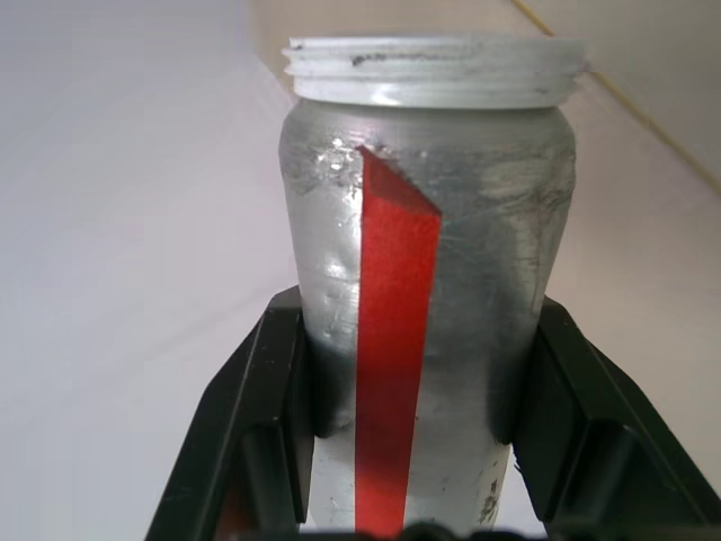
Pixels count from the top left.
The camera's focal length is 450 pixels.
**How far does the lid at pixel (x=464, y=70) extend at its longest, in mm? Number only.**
40

